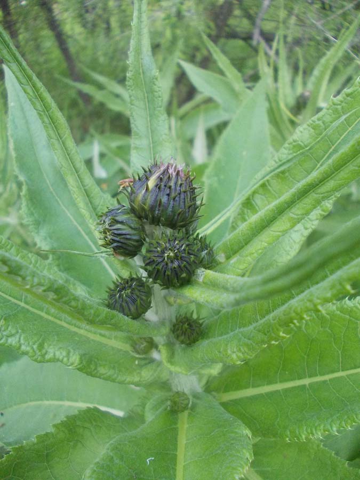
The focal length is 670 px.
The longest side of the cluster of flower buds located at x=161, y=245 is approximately 5.5 centimetres.
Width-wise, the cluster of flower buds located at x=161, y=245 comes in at 3.2 centimetres.
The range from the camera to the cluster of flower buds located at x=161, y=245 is 19.8 centimetres.
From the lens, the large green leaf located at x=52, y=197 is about 25.6 centimetres away.
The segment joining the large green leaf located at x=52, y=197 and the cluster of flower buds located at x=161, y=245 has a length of 7.4 centimetres.
